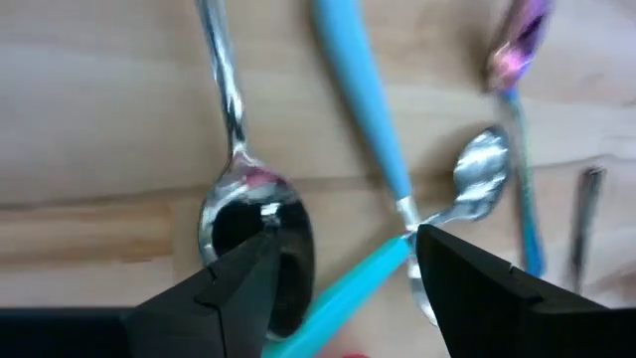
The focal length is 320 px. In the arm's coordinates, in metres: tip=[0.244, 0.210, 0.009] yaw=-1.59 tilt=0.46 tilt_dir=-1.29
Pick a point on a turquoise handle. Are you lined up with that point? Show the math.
Turquoise handle: at (350, 291)
Spot straight below the gripper: (321, 218)
Offset right in the picture ~ 0.006 m
Offset up in the picture ~ -0.027 m
Picture right, in the arm's axes = (cos(yaw), sin(yaw)) = (cos(-1.59), sin(-1.59)) = (-0.019, -1.000)
Picture up, in the arm's axes = (-sin(yaw), cos(yaw)) = (1.000, -0.019)
Move = offset right * picture right + offset up * picture up = 0.006 * (-0.019, -1.000) + (-0.027) * (1.000, -0.019) = (-0.027, -0.005) m
Target = tip + move = (0.244, 0.210) + (-0.027, -0.005) = (0.217, 0.205) m
Length of the move = sqrt((-0.027)**2 + (-0.005)**2) = 0.027 m
Lined up (within 0.02 m)? 0.027 >= 0.02, so no
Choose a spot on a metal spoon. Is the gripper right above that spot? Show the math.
Metal spoon: at (251, 215)
Spot straight below the gripper: (321, 218)
Offset right in the picture ~ -0.030 m
Offset up in the picture ~ 0.007 m
Picture right, in the arm's axes = (cos(yaw), sin(yaw)) = (cos(-1.59), sin(-1.59)) = (-0.019, -1.000)
Picture up, in the arm's axes = (-sin(yaw), cos(yaw)) = (1.000, -0.019)
Move = offset right * picture right + offset up * picture up = -0.030 * (-0.019, -1.000) + 0.007 * (1.000, -0.019) = (0.008, 0.030) m
Target = tip + move = (0.244, 0.210) + (0.008, 0.030) = (0.252, 0.240) m
Length of the move = sqrt(0.008**2 + 0.030**2) = 0.031 m
Lined up (within 0.02 m)? 0.031 >= 0.02, so no
